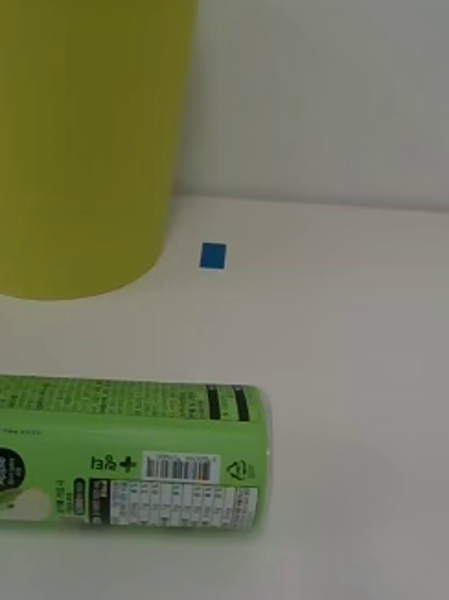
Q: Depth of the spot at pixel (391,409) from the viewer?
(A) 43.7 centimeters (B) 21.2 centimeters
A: (A)
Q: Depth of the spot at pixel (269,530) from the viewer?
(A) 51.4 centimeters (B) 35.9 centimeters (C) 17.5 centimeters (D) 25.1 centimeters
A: (B)
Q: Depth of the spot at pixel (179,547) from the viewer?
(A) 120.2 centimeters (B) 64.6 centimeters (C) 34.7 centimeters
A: (C)
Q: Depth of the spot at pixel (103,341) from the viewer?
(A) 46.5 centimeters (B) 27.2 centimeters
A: (A)
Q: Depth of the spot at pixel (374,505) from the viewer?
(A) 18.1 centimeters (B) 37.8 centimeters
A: (B)
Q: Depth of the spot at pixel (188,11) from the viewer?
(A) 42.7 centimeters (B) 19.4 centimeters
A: (A)
